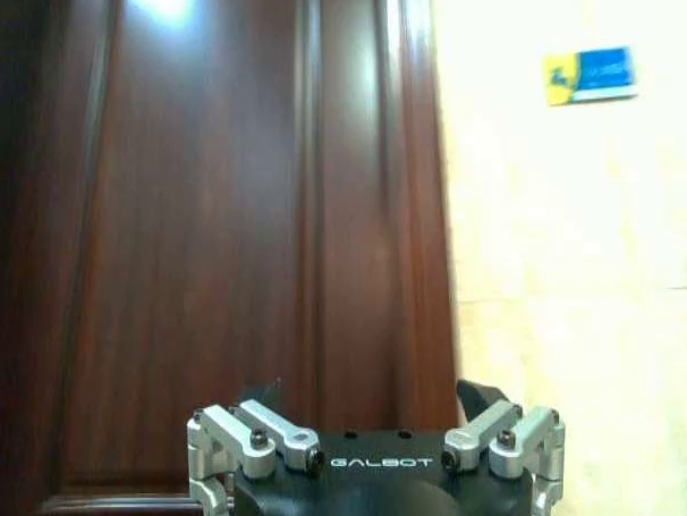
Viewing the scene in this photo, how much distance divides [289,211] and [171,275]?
0.678ft

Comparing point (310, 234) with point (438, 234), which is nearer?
point (438, 234)

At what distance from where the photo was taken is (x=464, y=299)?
477 mm

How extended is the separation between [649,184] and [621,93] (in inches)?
4.11

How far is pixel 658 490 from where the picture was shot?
40.9 centimetres

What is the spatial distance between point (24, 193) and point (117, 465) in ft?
1.296

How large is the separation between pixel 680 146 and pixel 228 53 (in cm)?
70.6

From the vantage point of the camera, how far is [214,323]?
57.8 cm

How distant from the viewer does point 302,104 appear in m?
0.633

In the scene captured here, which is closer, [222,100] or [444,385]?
[444,385]

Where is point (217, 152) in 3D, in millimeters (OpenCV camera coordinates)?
(-215, -135, 635)

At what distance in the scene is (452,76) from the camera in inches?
21.34

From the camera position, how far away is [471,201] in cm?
50.2

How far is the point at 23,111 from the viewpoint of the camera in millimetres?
662

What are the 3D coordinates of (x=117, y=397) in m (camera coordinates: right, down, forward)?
(-0.350, 0.162, 0.571)

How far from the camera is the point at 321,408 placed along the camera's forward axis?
0.533 metres

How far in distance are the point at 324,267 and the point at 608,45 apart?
47.8 centimetres

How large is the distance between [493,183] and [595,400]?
0.786ft

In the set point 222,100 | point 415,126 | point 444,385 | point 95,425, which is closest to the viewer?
point 444,385

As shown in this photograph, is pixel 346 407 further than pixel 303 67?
No

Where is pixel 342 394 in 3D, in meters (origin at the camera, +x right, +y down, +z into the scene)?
(0.000, 0.148, 0.533)

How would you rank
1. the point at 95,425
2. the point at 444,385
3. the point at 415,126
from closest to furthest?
the point at 444,385 → the point at 415,126 → the point at 95,425

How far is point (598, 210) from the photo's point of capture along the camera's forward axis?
0.482 metres
